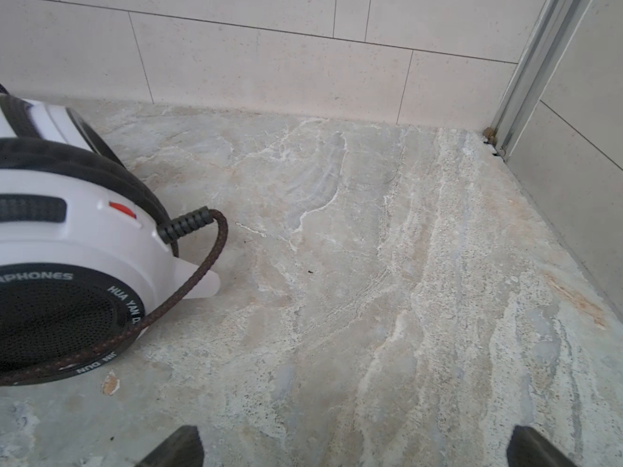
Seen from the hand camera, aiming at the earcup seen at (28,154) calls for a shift up.
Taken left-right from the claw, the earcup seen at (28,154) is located 12.0 centimeters left.
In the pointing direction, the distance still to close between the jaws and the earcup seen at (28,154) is 6.5 centimeters.
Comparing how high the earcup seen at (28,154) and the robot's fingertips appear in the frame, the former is higher.
